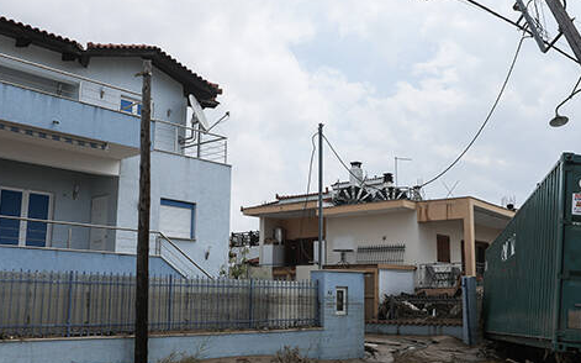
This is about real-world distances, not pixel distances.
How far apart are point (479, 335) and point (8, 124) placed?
15.2 m

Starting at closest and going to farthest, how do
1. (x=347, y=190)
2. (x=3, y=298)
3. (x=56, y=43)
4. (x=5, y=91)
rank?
1. (x=3, y=298)
2. (x=5, y=91)
3. (x=56, y=43)
4. (x=347, y=190)

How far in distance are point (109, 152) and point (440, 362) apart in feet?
33.7

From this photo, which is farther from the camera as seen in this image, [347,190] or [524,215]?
[347,190]

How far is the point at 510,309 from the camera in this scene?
1348cm

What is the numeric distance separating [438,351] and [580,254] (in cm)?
988

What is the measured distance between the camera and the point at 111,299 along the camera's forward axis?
41.4 ft

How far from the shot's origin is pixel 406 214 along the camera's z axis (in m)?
28.3

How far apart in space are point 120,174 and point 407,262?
48.3 feet

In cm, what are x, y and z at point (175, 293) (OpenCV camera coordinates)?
(-243, 237, 1348)

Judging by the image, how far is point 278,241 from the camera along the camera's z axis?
3241 centimetres

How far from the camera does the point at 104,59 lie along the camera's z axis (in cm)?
1914

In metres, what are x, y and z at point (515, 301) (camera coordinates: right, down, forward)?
(4.64, 2.49, 12.82)

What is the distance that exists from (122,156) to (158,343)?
6.42 m

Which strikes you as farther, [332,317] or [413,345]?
[413,345]

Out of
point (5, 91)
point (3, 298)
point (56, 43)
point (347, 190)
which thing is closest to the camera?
point (3, 298)

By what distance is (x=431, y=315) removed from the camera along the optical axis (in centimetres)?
2310

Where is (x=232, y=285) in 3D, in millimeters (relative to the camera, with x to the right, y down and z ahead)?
(-1325, 2398, 14527)

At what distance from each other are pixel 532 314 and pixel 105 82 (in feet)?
45.6

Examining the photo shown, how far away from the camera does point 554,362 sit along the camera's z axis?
11.7 meters

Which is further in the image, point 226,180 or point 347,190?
point 347,190

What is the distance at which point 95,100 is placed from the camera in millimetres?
18407

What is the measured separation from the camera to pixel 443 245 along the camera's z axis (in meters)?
29.6
